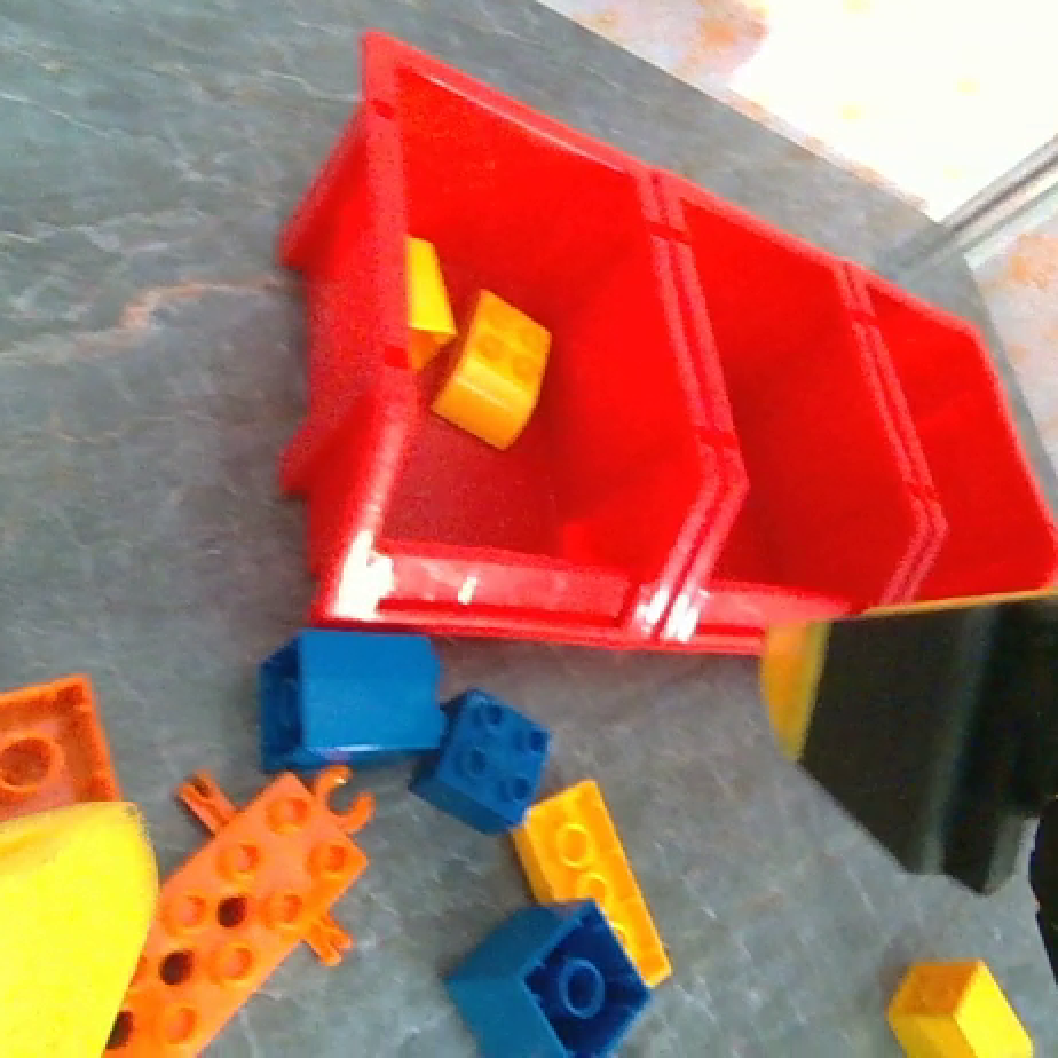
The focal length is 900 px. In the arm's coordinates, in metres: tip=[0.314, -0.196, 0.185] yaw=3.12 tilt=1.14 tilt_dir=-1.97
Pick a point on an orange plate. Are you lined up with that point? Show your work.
Orange plate: pixel (24, 749)
Where the gripper would land, going straight down: (157, 961)
Gap right in the image ≈ -0.038 m
Gap up in the image ≈ 0.041 m
Image right, in the arm's axes = (cos(yaw), sin(yaw)) = (cos(3.12), sin(3.12)) = (-1.000, 0.022)
Image up, in the arm's axes = (-sin(yaw), cos(yaw)) = (-0.022, -1.000)
Move = gap right × image right + gap up × image up = -0.038 × (-1.000, 0.022) + 0.041 × (-0.022, -1.000) = (0.037, -0.042) m
New position = tip + move = (0.314, -0.196) + (0.037, -0.042) = (0.351, -0.238) m
Length of the move = √(0.037² + (-0.042)²) = 0.056 m
Lined up (within 0.02 m)? 0.056 ≥ 0.02, so no
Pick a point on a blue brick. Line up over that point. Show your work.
Blue brick: pixel (482, 777)
Where the gripper would land, going straight down: (157, 961)
Gap right in the image ≈ 0.077 m
Gap up in the image ≈ 0.053 m
Image right, in the arm's axes = (cos(yaw), sin(yaw)) = (cos(3.12), sin(3.12)) = (-1.000, 0.022)
Image up, in the arm's axes = (-sin(yaw), cos(yaw)) = (-0.022, -1.000)
Move = gap right × image right + gap up × image up = 0.077 × (-1.000, 0.022) + 0.053 × (-0.022, -1.000) = (-0.078, -0.051) m
New position = tip + move = (0.314, -0.196) + (-0.078, -0.051) = (0.236, -0.247) m
Length of the move = √((-0.078)² + (-0.051)²) = 0.093 m
Already lined up (within 0.02 m)? 0.093 ≥ 0.02, so no
